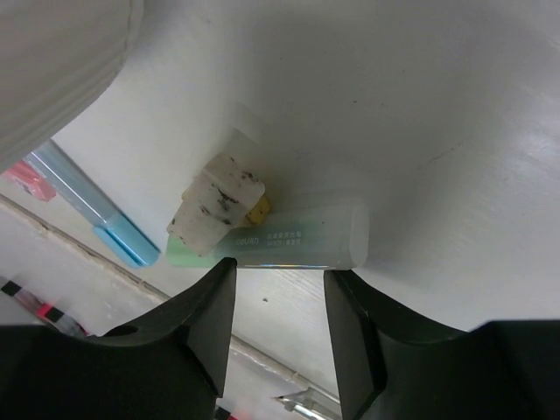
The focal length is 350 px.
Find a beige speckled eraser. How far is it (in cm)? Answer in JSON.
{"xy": [224, 192], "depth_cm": 12.0}
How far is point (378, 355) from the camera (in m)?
0.069
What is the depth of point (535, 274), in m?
0.109
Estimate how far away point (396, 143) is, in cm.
9.7
